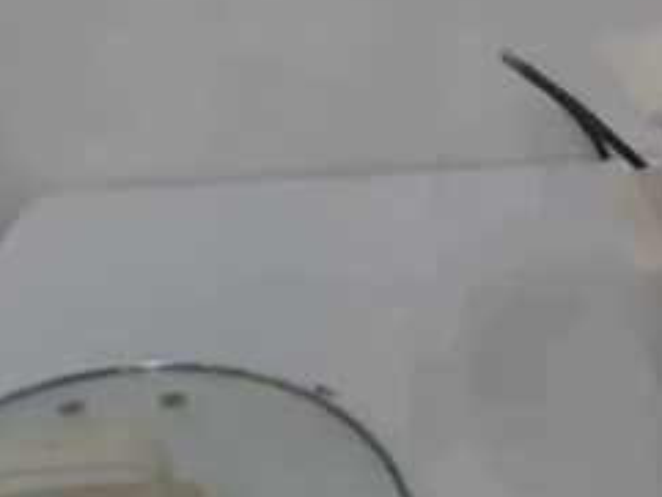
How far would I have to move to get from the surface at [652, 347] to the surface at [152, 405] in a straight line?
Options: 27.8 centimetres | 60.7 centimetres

27.8 centimetres

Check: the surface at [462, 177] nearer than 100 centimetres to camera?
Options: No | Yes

Yes

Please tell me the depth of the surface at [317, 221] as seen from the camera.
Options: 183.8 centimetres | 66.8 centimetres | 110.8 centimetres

66.8 centimetres

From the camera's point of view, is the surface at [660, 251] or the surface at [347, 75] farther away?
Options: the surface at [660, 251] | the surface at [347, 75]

the surface at [347, 75]

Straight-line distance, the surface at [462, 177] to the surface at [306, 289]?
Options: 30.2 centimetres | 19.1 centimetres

19.1 centimetres

